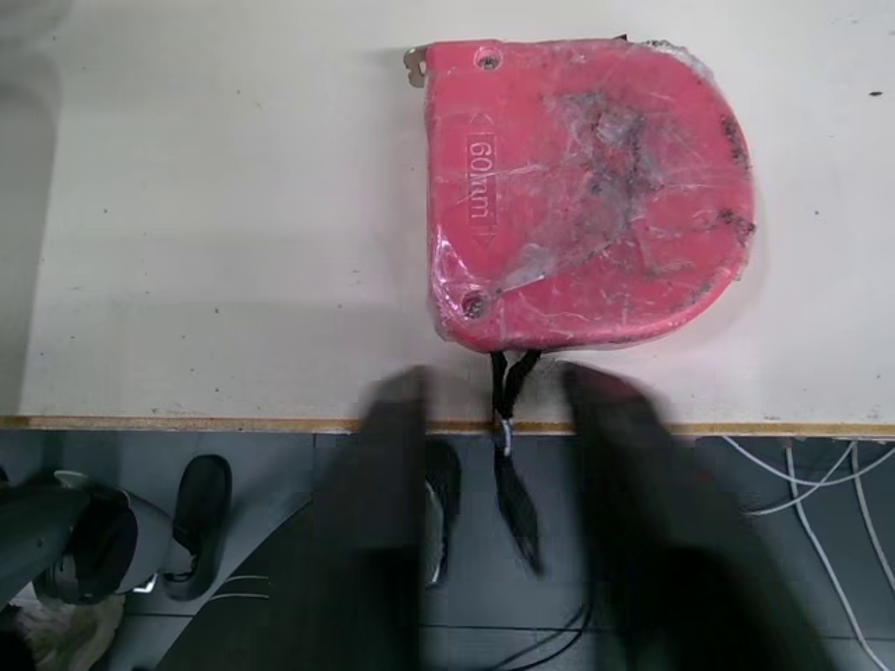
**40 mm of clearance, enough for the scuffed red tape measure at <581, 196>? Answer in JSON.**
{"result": false}

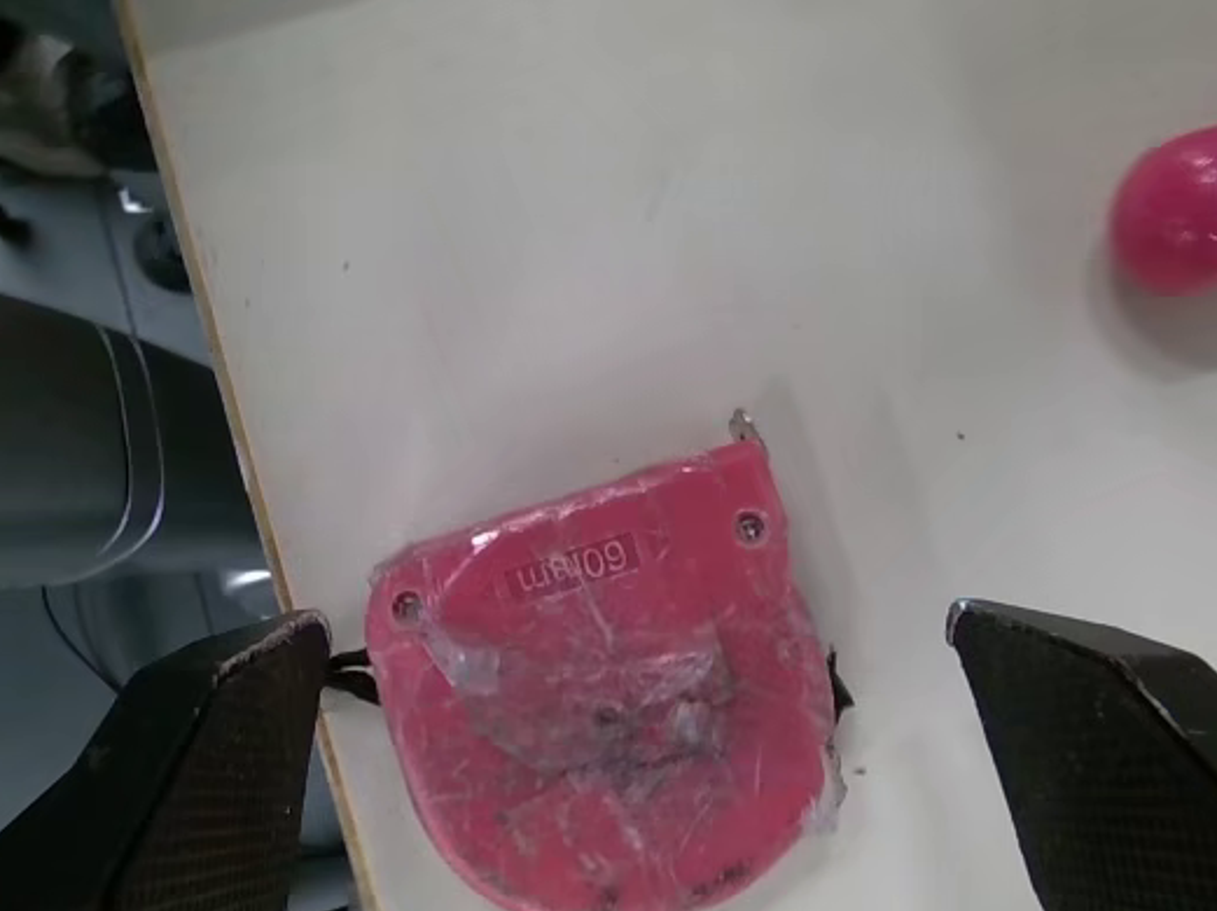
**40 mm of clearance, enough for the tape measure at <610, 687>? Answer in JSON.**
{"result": false}

